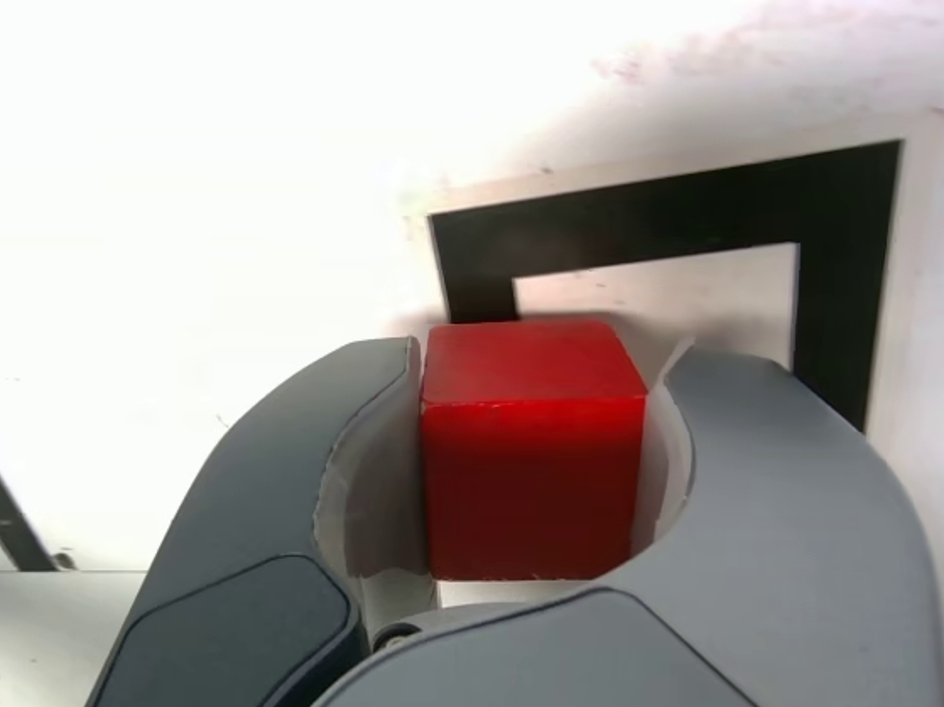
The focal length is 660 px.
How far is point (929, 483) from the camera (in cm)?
16.2
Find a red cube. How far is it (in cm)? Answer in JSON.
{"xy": [534, 404], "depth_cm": 11.1}
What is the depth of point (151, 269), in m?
0.176
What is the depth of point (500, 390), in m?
0.115
